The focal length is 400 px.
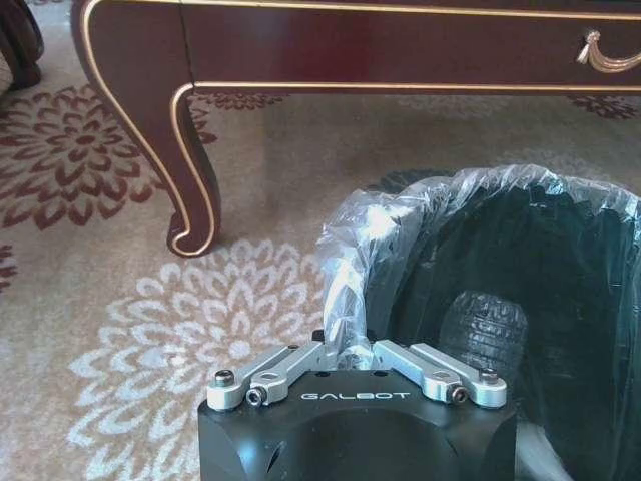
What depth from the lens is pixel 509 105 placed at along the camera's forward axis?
1223 millimetres

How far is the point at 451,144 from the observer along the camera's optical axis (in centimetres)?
103.9

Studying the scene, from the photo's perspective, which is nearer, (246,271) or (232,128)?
(246,271)

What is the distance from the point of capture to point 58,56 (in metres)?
1.223

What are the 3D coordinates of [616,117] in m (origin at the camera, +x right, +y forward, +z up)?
(0.912, 1.220, 0.403)

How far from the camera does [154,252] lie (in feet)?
2.341

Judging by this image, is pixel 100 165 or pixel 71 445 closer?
pixel 71 445

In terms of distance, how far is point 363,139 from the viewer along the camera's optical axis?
3.359ft

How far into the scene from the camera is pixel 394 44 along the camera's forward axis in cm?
48.3

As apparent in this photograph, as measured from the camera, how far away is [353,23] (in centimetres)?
45.9

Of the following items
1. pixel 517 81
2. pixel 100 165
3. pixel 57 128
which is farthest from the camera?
pixel 57 128

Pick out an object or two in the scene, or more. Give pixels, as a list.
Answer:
- crinkly liner (351,251)

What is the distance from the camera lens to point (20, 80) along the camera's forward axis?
1.049 meters

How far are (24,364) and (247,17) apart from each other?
0.555 m

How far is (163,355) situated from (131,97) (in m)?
0.358

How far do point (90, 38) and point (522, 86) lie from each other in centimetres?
55.1

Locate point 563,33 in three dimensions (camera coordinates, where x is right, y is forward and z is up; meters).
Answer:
(0.307, 0.501, 0.273)

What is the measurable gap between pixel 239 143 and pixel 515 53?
64.4 cm
